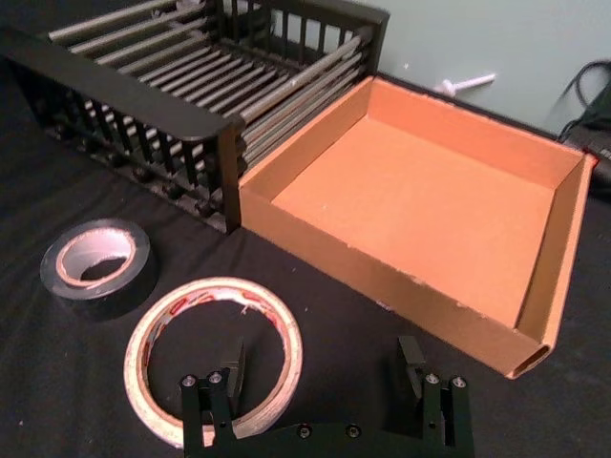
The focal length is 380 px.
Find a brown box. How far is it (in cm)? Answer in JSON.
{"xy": [442, 210], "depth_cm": 29.8}
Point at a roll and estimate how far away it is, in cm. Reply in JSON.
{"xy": [102, 295], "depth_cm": 20.1}
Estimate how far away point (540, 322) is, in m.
0.197
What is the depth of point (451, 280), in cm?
25.2
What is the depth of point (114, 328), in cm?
21.3
